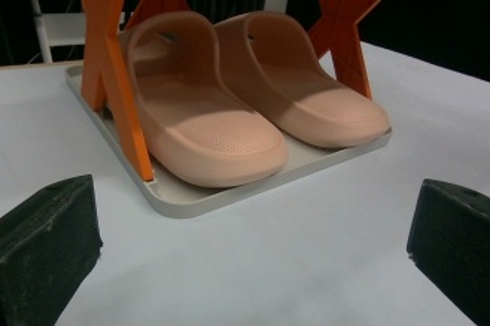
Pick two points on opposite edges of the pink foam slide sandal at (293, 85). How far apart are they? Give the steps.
True span ~ 16.0 cm
Edge pixels: (228, 19), (351, 144)
Apparent span = sqrt((351 - 228)**2 + (144 - 19)**2) = 175 px
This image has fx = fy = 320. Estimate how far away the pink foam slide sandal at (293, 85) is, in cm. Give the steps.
Distance from the camera = focal length * true span / apparent span = 320 * 16.0 / 175 = 29.3 cm
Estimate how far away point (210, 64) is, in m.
0.283
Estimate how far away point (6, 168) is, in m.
0.219
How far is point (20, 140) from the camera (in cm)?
24.8
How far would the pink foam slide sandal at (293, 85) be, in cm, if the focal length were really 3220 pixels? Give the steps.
Distance from the camera = focal length * true span / apparent span = 3220 * 16.0 / 175 = 294.4 cm
